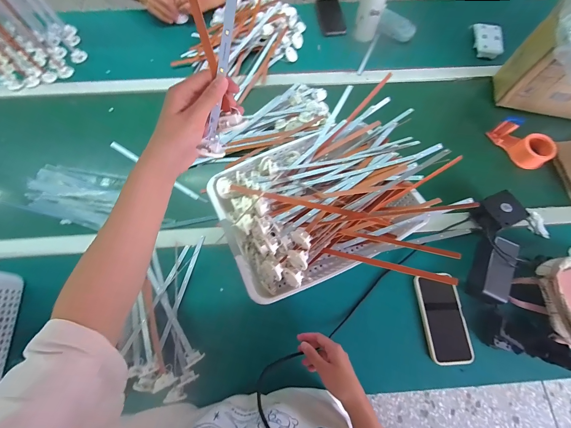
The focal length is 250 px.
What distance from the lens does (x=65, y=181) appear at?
1.984 feet

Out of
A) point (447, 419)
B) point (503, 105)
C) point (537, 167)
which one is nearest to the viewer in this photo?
point (537, 167)

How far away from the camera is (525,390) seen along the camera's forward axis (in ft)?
3.690

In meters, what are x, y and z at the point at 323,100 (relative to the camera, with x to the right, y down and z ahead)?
(0.101, -0.308, 0.691)

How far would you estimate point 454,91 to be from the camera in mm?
723

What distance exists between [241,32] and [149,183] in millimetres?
652

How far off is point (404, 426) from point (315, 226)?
1.167m

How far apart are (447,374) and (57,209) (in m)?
0.898

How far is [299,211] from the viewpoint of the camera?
1.465ft

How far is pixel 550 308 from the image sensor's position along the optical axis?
1.576ft

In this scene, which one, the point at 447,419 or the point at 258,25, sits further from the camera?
the point at 447,419

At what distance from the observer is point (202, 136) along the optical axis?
0.286m

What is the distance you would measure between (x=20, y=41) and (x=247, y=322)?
994 millimetres

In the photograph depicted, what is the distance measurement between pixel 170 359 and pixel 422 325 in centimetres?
49.3

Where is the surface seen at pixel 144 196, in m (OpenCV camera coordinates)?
(-0.156, -0.020, 0.283)

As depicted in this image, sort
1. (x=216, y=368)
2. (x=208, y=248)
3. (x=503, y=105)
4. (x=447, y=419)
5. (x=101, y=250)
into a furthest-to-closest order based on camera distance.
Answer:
(x=447, y=419)
(x=503, y=105)
(x=208, y=248)
(x=216, y=368)
(x=101, y=250)

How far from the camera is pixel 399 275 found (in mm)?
544

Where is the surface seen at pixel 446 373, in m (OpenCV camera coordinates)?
(0.305, 0.303, 0.485)

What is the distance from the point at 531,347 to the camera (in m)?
0.458

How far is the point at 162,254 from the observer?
547 mm

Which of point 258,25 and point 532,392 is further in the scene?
point 532,392

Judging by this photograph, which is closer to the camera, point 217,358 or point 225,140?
point 217,358

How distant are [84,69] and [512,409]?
2036 millimetres
